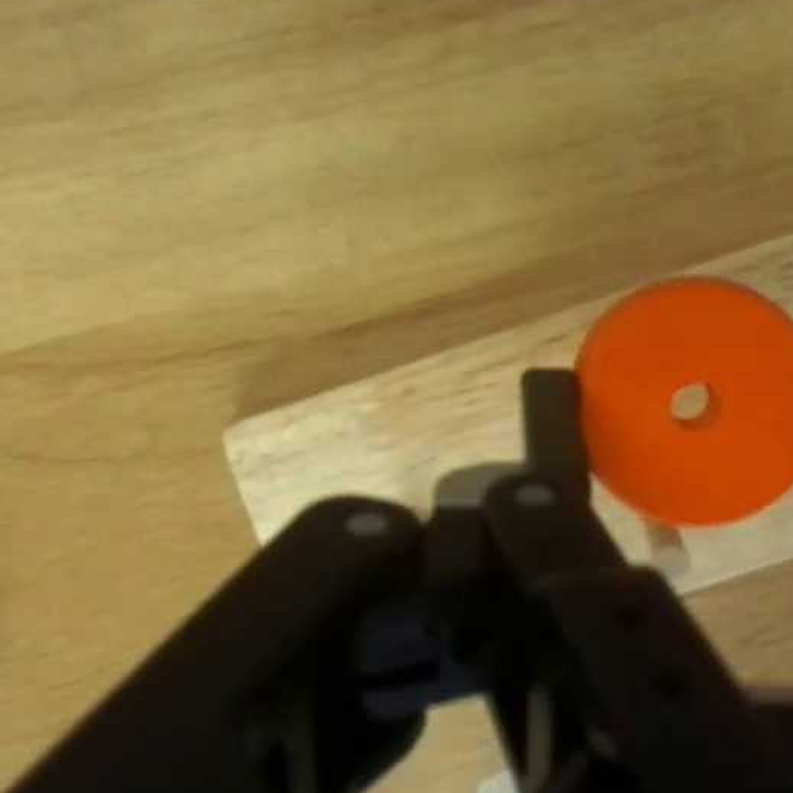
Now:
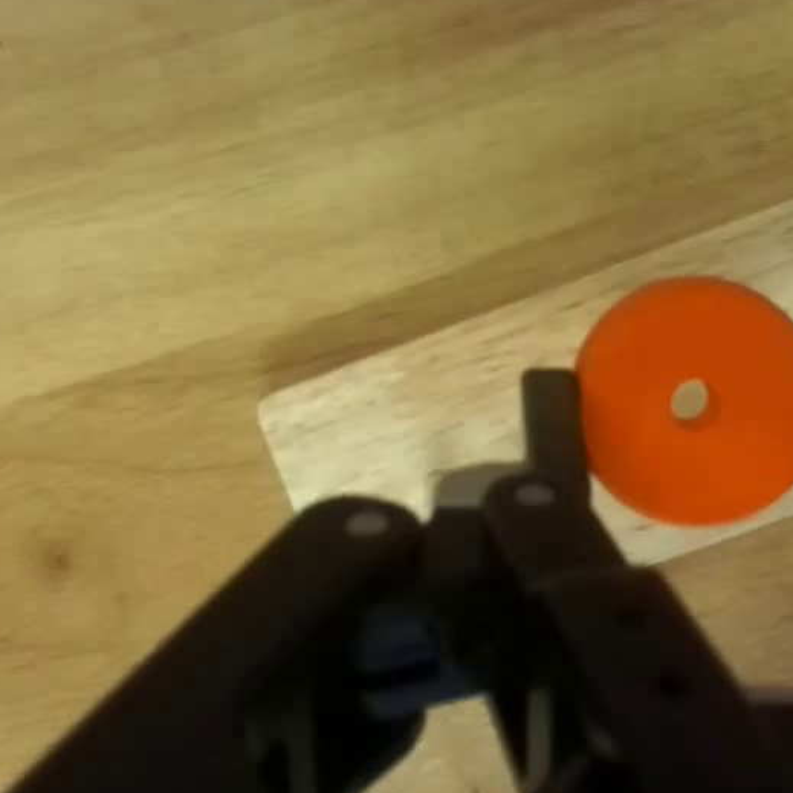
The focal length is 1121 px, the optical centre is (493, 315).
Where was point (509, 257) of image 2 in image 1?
[417, 258]
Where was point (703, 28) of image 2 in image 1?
[631, 29]
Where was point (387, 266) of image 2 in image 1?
[289, 260]
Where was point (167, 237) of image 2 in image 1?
[61, 217]
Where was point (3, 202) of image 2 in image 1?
out of view
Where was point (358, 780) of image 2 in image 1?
on the gripper
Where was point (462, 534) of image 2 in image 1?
on the gripper
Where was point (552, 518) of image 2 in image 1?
on the gripper
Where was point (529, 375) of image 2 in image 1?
on the gripper
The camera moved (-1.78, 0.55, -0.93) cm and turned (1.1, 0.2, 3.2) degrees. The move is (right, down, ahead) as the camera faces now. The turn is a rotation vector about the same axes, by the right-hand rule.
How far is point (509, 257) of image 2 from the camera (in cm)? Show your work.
In image 1: (417, 258)
Lens distortion: small
Without the rotation = (417, 258) rotated by (-1.1, -0.2, -3.2) degrees = (411, 284)
Shift in x = 411 − 509 = -98 px
Pixels from centre = 411 − 493 = -82 px
Depth = (focal length × move right − pixels from centre × move ahead) / shift = (1121 × (-1.78) − (-82) × (-0.93)) / (-98) = (-1995.38 − 76.26) / (-98) = -2071.64 / (-98) = 21.1 cm
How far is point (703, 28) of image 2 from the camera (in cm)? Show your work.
In image 1: (631, 29)
Lens distortion: small
Without the rotation = (631, 29) rotated by (-1.1, -0.2, -3.2) degrees = (611, 45)
Shift in x = 611 − 703 = -92 px
Pixels from centre = 611 − 493 = 118 px
Depth = (focal length × move right − pixels from centre × move ahead) / shift = (1121 × (-1.78) − 118 × (-0.93)) / (-92) = (-1995.38 − (-109.74)) / (-92) = -1885.64 / (-92) = 20.5 cm
